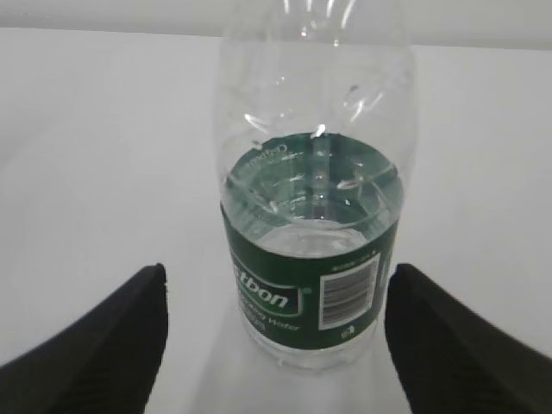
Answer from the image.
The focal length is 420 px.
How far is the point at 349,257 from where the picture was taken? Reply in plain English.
In this image, the depth of the point at 349,257 is roughly 5 inches.
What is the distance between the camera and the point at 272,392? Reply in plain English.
The depth of the point at 272,392 is 7 inches.
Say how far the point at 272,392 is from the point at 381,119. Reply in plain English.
The point at 272,392 and the point at 381,119 sit about 8 inches from each other.
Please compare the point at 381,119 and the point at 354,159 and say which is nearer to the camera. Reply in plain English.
For the point at 381,119 versus the point at 354,159, closer to the camera is the point at 354,159.
